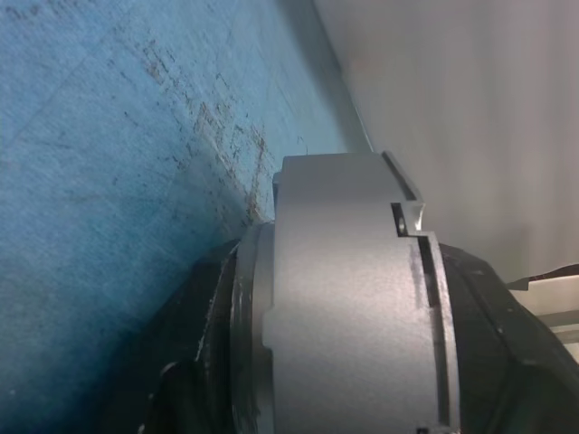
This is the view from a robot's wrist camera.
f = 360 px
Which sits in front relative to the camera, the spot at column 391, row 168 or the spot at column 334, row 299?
spot at column 334, row 299

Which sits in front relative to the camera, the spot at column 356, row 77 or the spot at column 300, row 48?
spot at column 300, row 48

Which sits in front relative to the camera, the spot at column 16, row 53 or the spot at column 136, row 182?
spot at column 16, row 53

